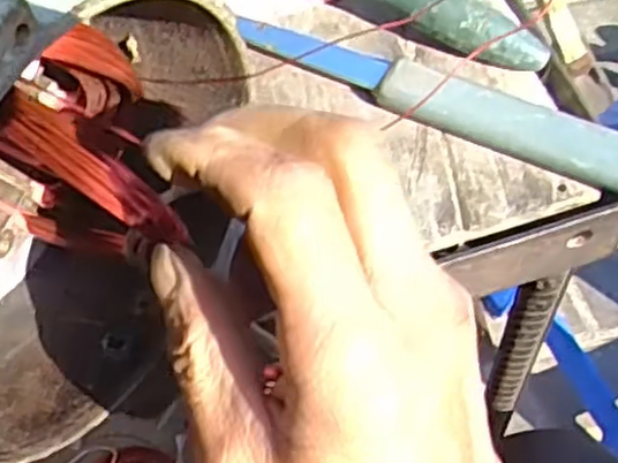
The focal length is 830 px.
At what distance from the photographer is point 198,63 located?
28.2 cm

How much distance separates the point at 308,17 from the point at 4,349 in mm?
206

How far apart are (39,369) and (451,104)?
7.63 inches

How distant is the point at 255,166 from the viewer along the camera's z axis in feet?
0.62

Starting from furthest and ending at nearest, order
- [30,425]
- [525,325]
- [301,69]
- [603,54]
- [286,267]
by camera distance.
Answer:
[603,54] > [525,325] > [301,69] > [30,425] > [286,267]

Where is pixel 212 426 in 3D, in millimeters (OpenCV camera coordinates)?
(-25, 50, 208)

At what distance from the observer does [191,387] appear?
0.704ft

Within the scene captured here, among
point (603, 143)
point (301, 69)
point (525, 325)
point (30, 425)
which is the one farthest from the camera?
point (525, 325)

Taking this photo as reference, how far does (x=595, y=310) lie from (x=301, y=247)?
1.15 meters

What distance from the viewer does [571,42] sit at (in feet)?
4.77

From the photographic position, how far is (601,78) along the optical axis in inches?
57.94

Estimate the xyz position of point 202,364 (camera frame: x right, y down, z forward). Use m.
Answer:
(-0.028, 0.035, 0.215)

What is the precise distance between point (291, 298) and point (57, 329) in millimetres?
156

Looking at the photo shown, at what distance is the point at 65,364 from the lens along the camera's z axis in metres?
0.30

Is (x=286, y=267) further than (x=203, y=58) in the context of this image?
No

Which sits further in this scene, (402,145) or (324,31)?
(324,31)

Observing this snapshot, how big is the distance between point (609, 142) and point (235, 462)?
20.9cm

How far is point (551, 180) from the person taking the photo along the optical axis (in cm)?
34.0

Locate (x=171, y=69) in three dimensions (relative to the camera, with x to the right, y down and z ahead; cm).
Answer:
(-4.9, -5.8, 29.5)

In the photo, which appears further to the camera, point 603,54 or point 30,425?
point 603,54

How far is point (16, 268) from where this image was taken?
31.7 cm

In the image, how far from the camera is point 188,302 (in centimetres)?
22.1

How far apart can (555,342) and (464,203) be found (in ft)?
2.70
